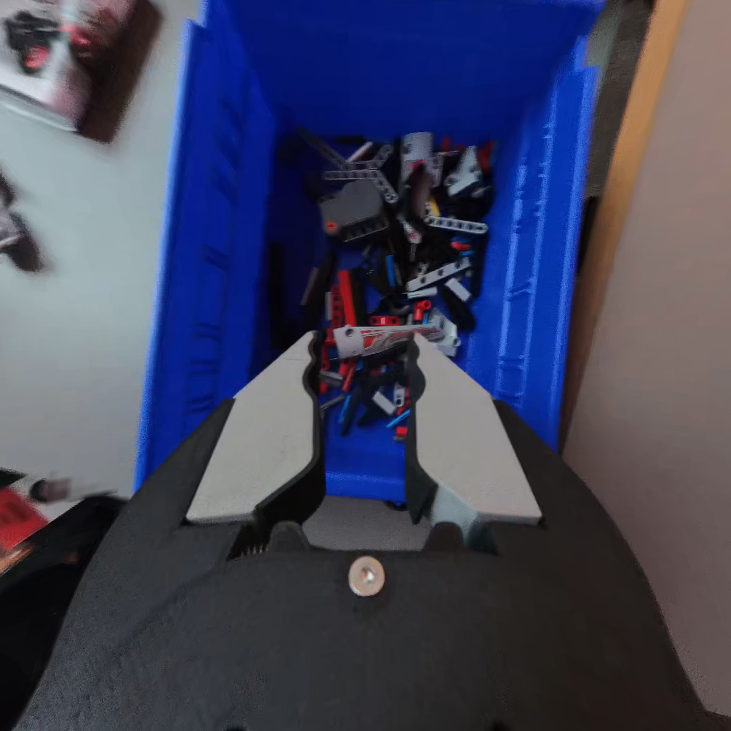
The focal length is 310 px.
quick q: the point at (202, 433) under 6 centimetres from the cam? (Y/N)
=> N.
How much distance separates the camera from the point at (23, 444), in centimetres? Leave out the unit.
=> 25.7
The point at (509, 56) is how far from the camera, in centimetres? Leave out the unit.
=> 18.4
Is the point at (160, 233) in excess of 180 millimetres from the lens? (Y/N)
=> Y.
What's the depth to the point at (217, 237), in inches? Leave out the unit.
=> 7.5
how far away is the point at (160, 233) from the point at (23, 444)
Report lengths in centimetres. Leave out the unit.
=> 21.0
